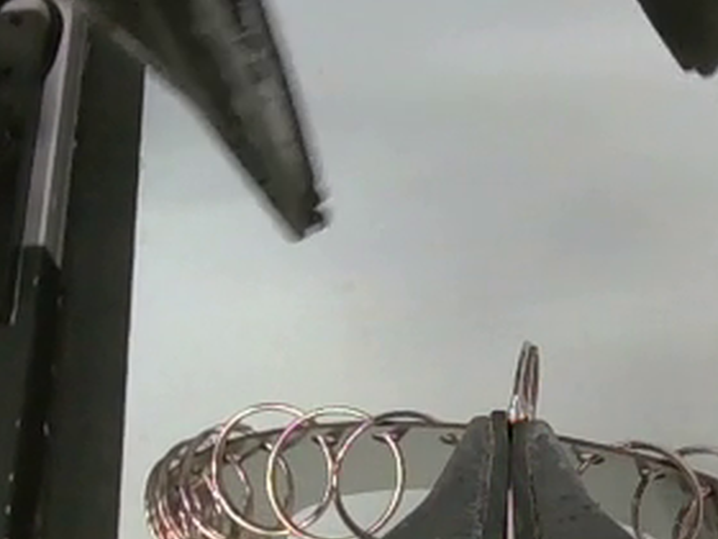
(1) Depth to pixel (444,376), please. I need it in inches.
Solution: around 16.6 inches
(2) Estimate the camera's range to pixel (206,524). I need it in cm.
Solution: around 18.7 centimetres
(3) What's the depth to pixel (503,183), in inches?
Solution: around 18.9 inches
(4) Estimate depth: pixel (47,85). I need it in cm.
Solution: around 54.9 centimetres
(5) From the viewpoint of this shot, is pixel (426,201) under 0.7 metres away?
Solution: yes
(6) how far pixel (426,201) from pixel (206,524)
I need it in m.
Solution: around 0.308 metres
